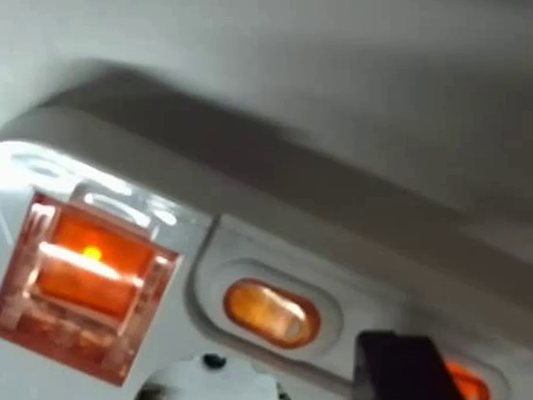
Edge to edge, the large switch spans 3.3 centimeters.
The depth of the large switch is 18.7 centimeters.
